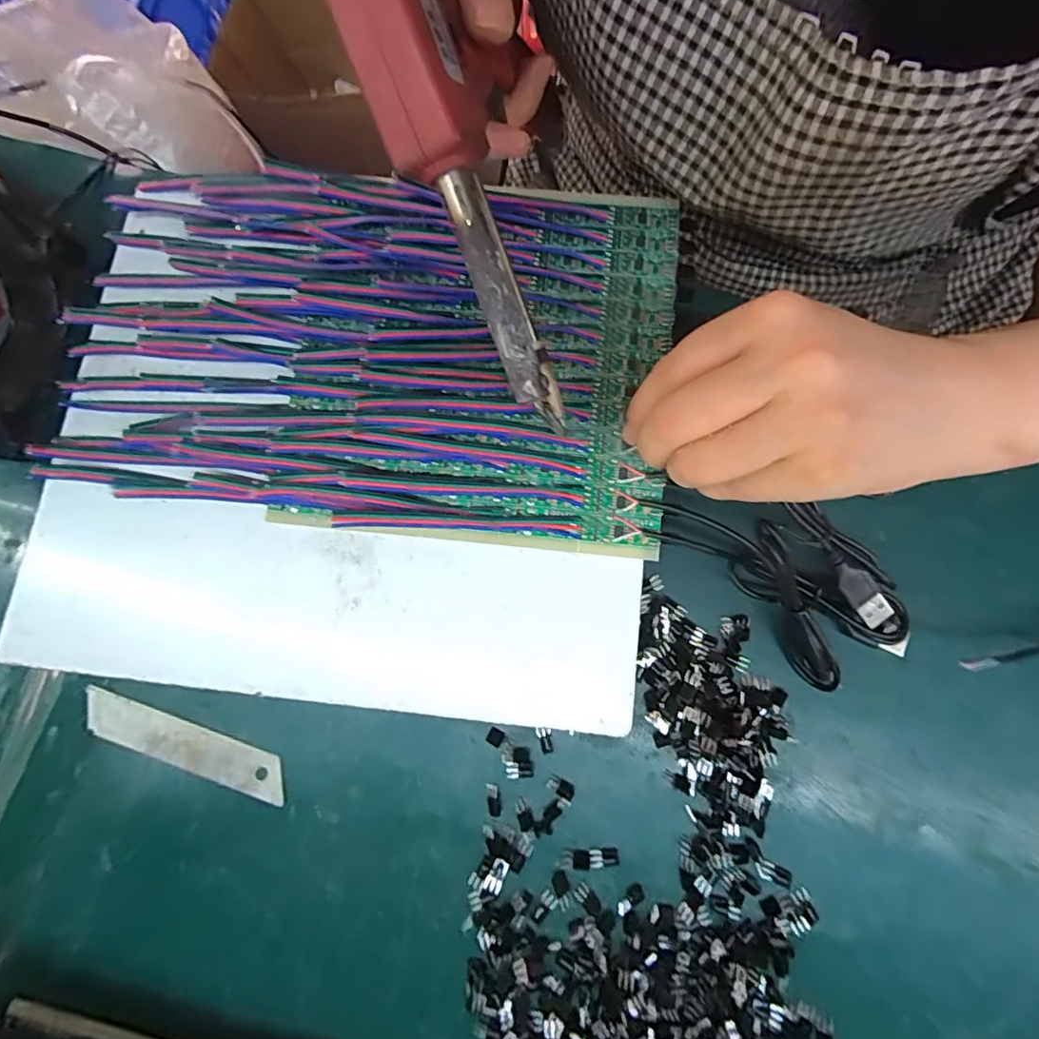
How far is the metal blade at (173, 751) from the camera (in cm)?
24.4
